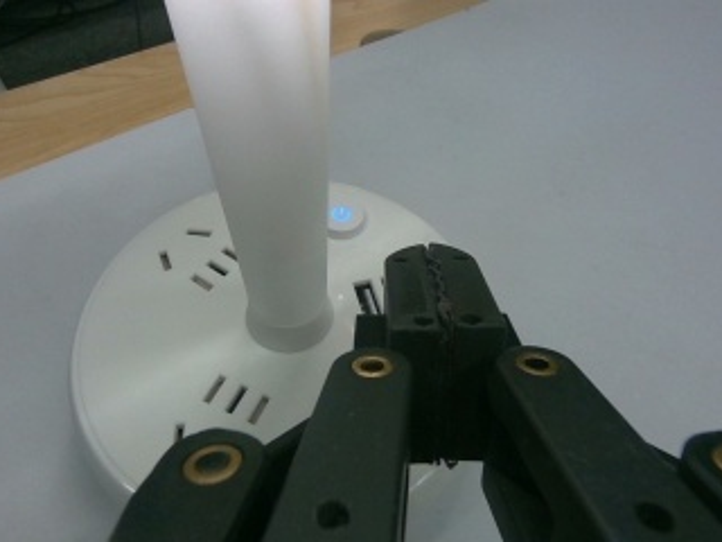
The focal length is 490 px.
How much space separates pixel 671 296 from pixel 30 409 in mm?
227

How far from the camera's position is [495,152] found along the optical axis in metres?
0.235

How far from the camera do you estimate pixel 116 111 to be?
26.9 cm

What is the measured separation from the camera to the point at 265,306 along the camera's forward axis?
0.400ft

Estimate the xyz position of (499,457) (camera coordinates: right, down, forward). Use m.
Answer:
(0.021, 0.028, 0.073)

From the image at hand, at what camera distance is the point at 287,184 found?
0.289ft

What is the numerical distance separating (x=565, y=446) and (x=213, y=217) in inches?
5.24

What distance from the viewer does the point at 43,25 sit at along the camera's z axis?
1.505 meters

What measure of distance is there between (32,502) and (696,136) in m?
0.323

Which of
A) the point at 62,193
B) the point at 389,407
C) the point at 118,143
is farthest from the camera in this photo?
the point at 118,143

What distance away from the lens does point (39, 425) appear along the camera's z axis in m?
0.147

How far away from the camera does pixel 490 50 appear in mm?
294

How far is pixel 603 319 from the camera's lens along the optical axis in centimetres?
17.9

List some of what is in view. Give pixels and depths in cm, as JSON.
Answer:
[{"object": "small round button", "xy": [346, 215], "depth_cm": 16.2}]

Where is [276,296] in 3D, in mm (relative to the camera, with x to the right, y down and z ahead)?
(-20, 6, 117)

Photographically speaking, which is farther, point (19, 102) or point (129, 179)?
point (19, 102)

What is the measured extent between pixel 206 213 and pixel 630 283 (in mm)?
162
